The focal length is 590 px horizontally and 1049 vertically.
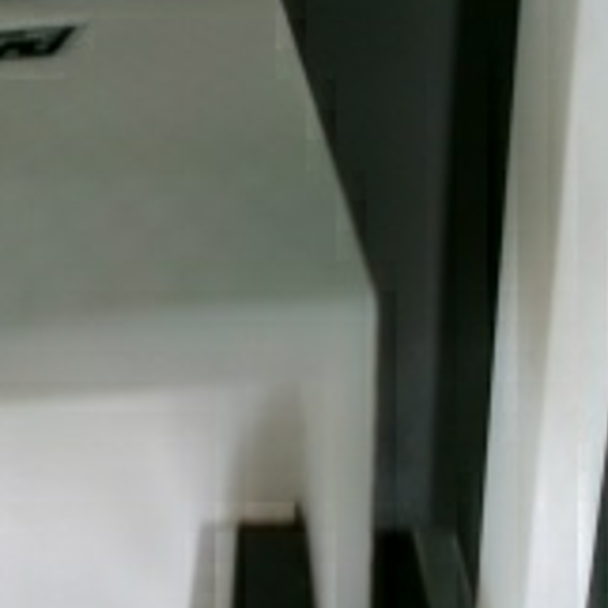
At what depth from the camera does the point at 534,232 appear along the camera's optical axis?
0.170 m

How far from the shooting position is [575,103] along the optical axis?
15.1 centimetres

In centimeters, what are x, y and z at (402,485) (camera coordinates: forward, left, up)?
(20.5, -3.3, -3.4)

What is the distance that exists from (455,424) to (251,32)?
0.111 meters

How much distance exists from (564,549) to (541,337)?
0.040m

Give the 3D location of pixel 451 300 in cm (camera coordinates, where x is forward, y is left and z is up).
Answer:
(19.2, -4.7, 0.1)

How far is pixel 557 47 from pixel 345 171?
0.059 m

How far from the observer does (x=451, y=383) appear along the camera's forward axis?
0.652 ft

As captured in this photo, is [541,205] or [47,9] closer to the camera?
[47,9]

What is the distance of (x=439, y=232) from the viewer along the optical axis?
0.186m

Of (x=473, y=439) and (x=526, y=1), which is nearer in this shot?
(x=526, y=1)

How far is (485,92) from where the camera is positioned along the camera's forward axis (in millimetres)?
178

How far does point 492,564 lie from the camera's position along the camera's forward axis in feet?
0.680

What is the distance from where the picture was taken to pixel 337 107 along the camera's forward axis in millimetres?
173

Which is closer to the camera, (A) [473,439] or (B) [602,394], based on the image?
(B) [602,394]

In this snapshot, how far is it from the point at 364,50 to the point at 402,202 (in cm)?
2.9

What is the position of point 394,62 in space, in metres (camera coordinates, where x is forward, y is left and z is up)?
(0.172, -0.026, 0.039)

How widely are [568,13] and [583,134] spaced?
0.69 inches

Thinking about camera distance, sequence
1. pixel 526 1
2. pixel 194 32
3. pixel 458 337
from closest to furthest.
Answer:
pixel 194 32, pixel 526 1, pixel 458 337

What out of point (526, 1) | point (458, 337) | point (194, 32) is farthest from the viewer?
point (458, 337)

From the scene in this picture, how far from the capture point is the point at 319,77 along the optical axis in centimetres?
17.0

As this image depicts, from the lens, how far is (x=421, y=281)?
7.44 inches

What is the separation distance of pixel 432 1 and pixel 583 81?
0.042 m
